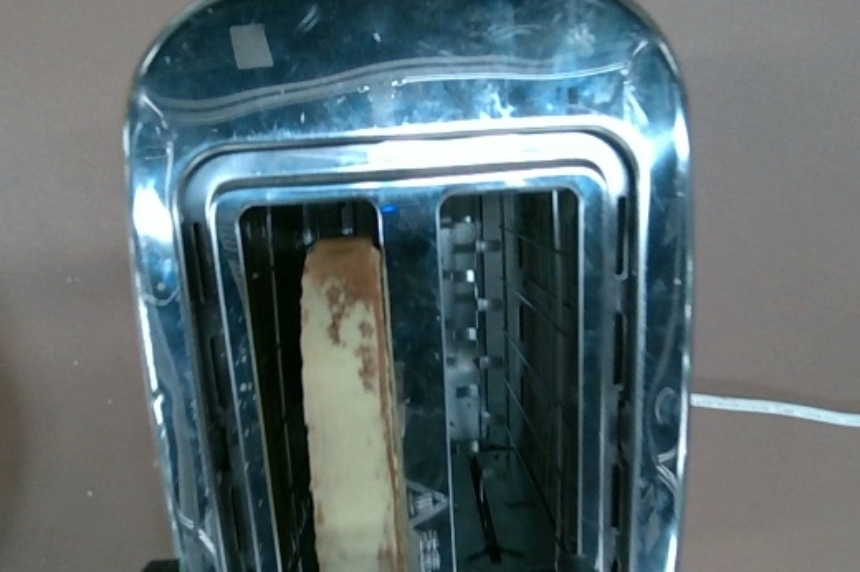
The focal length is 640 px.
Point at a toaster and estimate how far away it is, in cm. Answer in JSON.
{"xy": [478, 118], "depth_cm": 15.9}
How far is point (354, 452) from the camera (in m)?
0.162
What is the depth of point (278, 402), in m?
0.194
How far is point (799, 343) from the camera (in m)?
0.360
